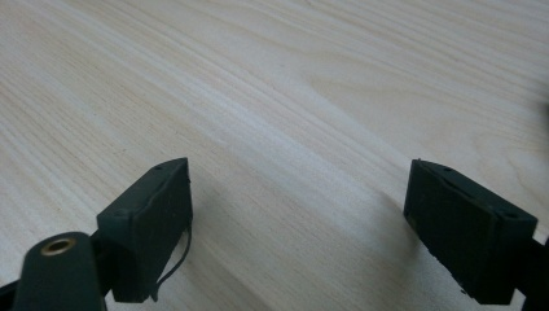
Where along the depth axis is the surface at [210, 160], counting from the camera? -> It's about 11.4 centimetres away.
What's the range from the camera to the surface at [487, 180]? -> 11.0 centimetres, roughly.
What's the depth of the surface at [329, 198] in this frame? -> 10.6 centimetres from the camera.
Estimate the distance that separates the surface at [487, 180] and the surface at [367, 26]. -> That's roughly 9.9 centimetres.
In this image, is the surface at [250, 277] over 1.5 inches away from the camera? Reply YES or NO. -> YES
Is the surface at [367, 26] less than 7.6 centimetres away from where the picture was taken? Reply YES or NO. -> NO
